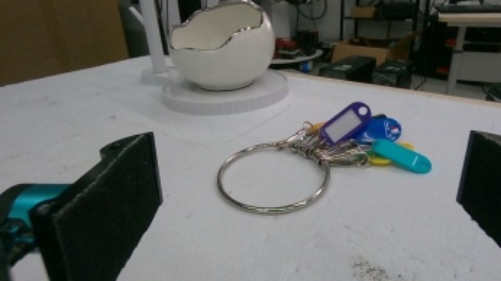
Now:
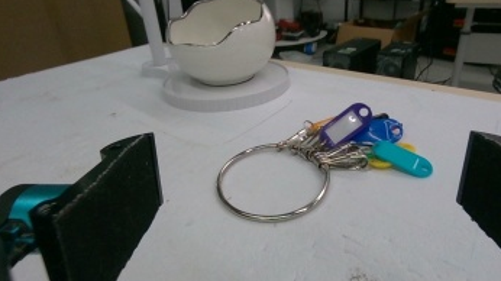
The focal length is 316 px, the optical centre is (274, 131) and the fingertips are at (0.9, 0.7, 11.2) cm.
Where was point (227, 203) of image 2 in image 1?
[228, 197]
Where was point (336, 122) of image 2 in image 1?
[335, 120]
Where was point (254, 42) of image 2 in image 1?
[253, 48]
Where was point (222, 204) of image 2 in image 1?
[222, 198]
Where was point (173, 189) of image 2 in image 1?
[172, 184]
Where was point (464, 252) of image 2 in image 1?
[466, 241]
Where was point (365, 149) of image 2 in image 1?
[365, 148]
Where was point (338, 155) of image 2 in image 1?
[337, 152]
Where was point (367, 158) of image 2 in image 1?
[366, 155]
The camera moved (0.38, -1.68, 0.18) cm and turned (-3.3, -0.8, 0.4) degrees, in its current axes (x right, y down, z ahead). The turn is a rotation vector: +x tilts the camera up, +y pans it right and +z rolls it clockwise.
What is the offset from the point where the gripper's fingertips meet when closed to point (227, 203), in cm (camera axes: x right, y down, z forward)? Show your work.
Match in image 1: (228, 197)
Lens distortion: small
Without the rotation = (228, 197) rotated by (3.3, 0.8, -0.4) degrees = (233, 178)
Parallax in y = 178 - 203 = -25 px
Pixels from centre = 178 - 131 = 47 px
Depth = (focal length * move down - pixels from centre * move ahead) / parallax = (316 * (-1.68) - 47 * 0.18) / (-25) = (-530.88 - 8.46) / (-25) = -539.34 / (-25) = 21.6 cm
Right of the camera = (x - centre x) * depth / focal length = (227 - 274) * 21.6 / 316 = -3.2 cm
Down from the camera = (y - centre y) * depth / focal length = (203 - 131) * 21.6 / 316 = 4.9 cm
Offset = (right, down, depth) - fingertips = (-3.2, 4.9, 21.6) - (0.9, 0.7, 11.2) = (-4.1, 4.2, 10.4) cm
Between the fingers? no
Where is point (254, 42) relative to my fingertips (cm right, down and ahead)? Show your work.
Match in image 1: (253, 48)
Lens distortion: small
Without the rotation = (253, 48) rotated by (3.3, 0.8, -0.4) degrees = (256, 28)
Parallax in y = 28 - 42 = -14 px
Pixels from centre = 28 - 131 = -103 px
Depth = (focal length * move down - pixels from centre * move ahead) / parallax = (316 * (-1.68) - (-103) * 0.18) / (-14) = (-530.88 - (-18.54)) / (-14) = -512.34 / (-14) = 36.6 cm
Right of the camera = (x - centre x) * depth / focal length = (254 - 274) * 36.6 / 316 = -2.3 cm
Down from the camera = (y - centre y) * depth / focal length = (42 - 131) * 36.6 / 316 = -10.3 cm
Offset = (right, down, depth) - fingertips = (-2.3, -10.3, 36.6) - (0.9, 0.7, 11.2) = (-3.2, -11.0, 25.4) cm
Between the fingers? no
